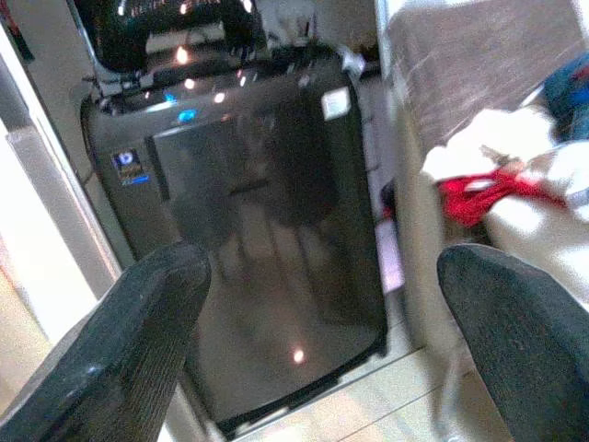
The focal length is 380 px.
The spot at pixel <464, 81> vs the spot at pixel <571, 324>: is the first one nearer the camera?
No.
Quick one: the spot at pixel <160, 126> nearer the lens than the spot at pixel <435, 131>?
No.
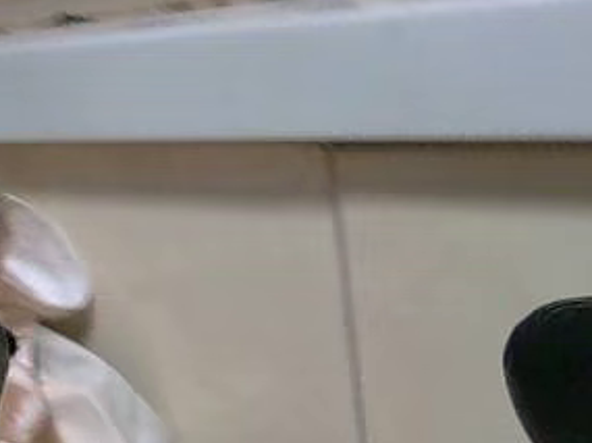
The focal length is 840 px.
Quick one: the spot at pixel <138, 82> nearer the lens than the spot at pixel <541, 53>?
No.
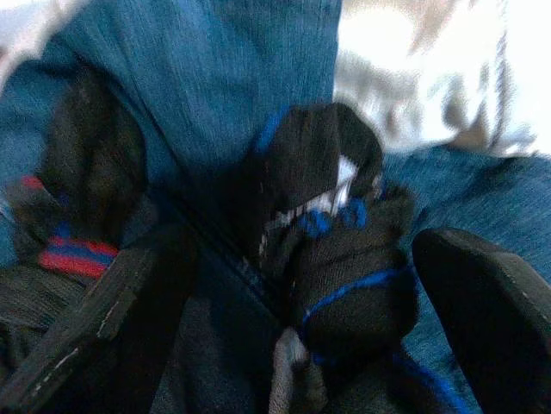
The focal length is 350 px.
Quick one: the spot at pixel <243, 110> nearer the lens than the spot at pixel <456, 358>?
No.
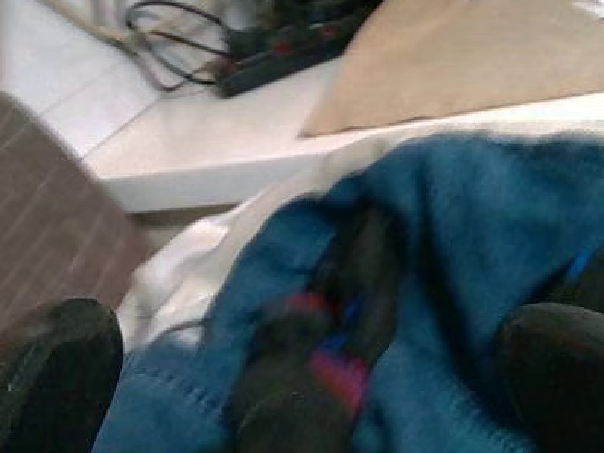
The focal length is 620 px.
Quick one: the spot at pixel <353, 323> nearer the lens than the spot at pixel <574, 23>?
Yes.
